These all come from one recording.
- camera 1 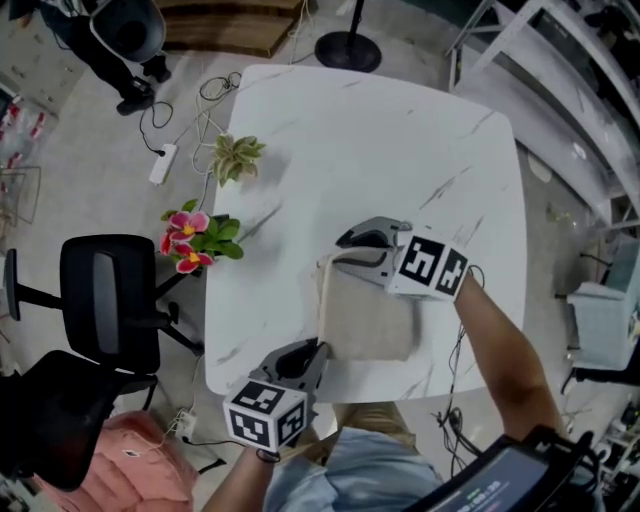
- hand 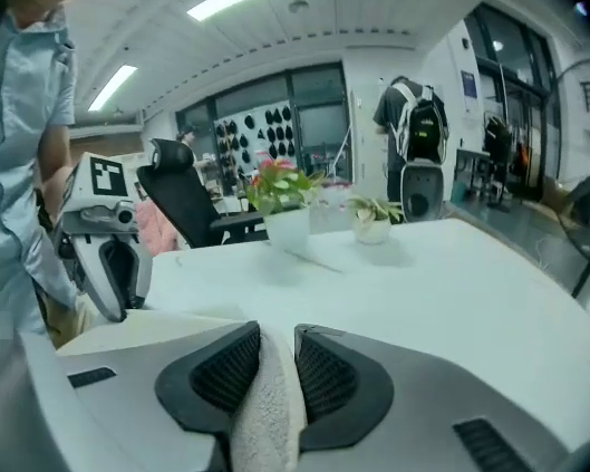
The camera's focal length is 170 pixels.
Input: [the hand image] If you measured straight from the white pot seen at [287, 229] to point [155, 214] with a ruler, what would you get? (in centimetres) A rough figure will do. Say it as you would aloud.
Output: One hundred thirty-two centimetres
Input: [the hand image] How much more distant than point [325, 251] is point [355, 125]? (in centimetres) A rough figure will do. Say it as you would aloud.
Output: One hundred seventy-seven centimetres
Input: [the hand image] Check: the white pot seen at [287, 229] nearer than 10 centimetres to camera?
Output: No
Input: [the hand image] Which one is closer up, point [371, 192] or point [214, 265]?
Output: Point [214, 265]
